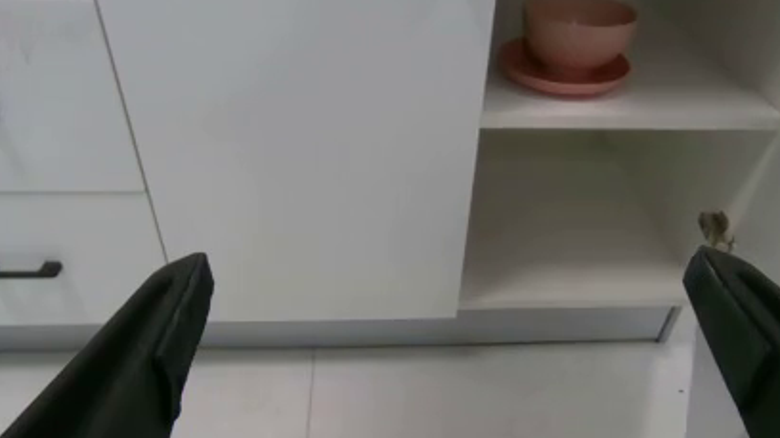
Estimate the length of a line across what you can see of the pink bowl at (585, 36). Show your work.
Actual size ~ 12.8 cm
Edges: (526, 36), (631, 36)
Apparent size = 631 - 526 = 105 px
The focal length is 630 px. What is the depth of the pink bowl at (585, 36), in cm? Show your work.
Depth = focal length * actual size / apparent size = 630 * 12.8 / 105 = 76.8 cm
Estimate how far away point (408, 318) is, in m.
0.900
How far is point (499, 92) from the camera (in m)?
0.784
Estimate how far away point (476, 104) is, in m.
0.712
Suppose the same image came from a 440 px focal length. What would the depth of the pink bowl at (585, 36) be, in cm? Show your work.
Depth = focal length * actual size / apparent size = 440 * 12.8 / 105 = 53.6 cm
